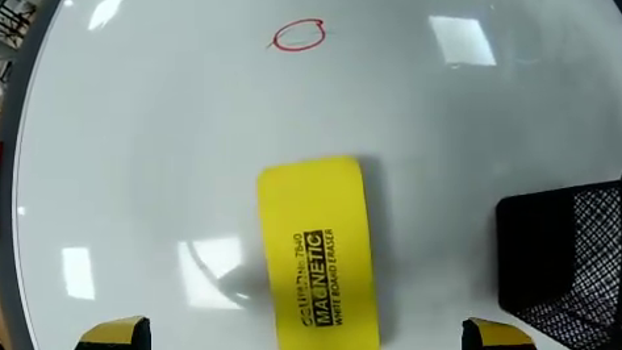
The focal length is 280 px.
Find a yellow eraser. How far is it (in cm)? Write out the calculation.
Position in the image: (313, 209)
Endpoints: (270, 278), (371, 263)
Span in pixels = √((371 − 270)² + (278 − 263)²) = 102 px
True span ≈ 4.7 cm
Depth = focal length × true span / span in pixels = 280 × 4.7 / 102 = 12.9 cm
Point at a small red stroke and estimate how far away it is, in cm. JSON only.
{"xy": [309, 23], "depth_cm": 15.9}
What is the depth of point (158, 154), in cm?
16.5
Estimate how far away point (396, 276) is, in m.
0.145
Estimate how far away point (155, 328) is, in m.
0.159
